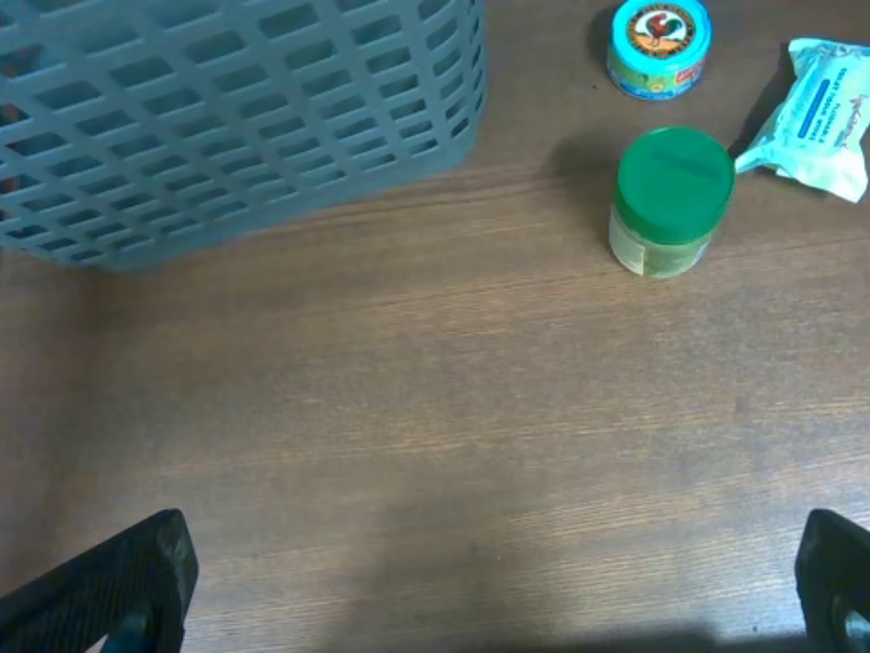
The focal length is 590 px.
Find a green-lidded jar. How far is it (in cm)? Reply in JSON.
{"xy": [675, 175], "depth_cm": 33.9}
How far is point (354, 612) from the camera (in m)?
0.369
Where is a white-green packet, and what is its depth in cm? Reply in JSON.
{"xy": [852, 75], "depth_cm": 40.1}
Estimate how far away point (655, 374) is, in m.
0.390
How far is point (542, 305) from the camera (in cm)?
41.3
